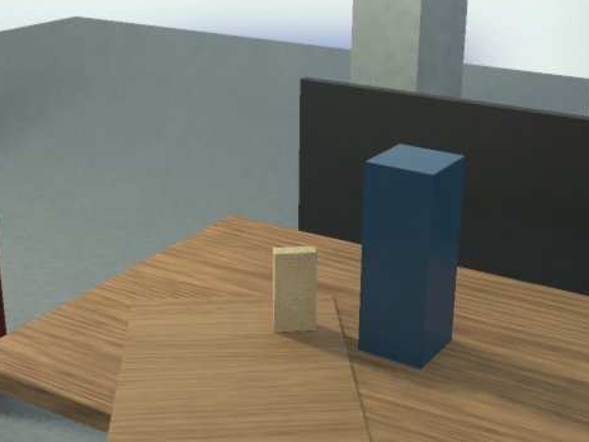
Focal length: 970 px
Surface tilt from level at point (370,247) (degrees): 90
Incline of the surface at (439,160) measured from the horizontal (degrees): 0
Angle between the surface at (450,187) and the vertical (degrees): 0
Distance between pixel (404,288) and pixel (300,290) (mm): 135
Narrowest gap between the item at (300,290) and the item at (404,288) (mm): 62
